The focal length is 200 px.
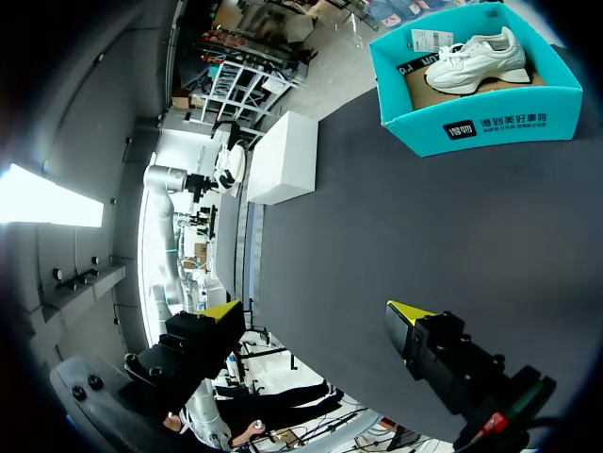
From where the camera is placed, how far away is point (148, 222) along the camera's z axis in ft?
11.220

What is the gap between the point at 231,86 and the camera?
2.620 m

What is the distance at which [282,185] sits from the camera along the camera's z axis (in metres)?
0.644

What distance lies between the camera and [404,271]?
1.328 ft

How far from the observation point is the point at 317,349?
62.1 cm

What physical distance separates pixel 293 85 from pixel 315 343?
141.78 inches

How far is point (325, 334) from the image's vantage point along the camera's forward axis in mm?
592

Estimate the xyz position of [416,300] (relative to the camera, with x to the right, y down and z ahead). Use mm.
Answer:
(219, 147, 370)

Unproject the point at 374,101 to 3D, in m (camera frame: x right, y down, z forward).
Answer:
(0.182, -0.404, 0.496)

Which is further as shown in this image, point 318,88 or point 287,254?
point 318,88

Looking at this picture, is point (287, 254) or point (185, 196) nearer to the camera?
point (287, 254)

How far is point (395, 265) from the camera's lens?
1.399ft

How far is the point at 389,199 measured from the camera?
453 mm

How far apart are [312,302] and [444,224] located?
1.645ft

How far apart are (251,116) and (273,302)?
474.0 centimetres

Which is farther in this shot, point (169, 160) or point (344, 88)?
point (169, 160)

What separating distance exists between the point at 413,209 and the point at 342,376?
0.535 metres
